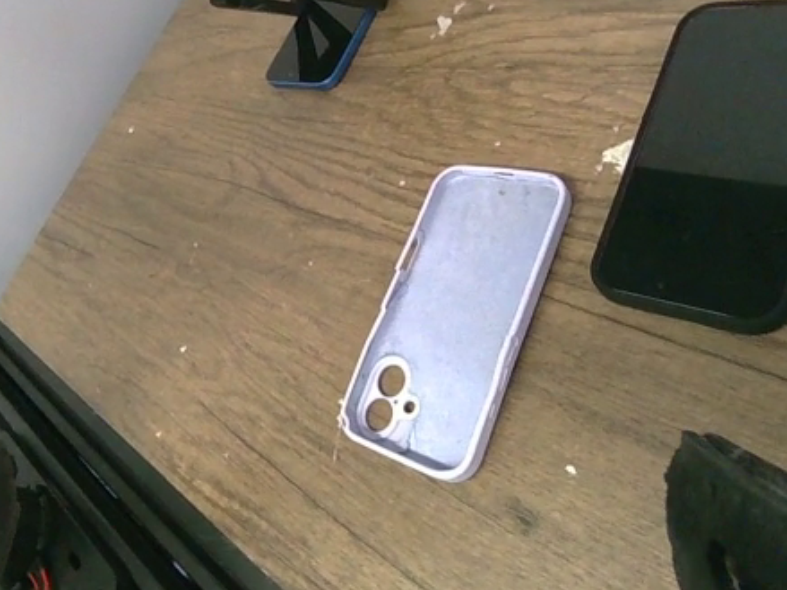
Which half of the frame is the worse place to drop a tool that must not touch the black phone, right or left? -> Right
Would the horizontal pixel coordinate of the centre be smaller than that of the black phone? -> Yes
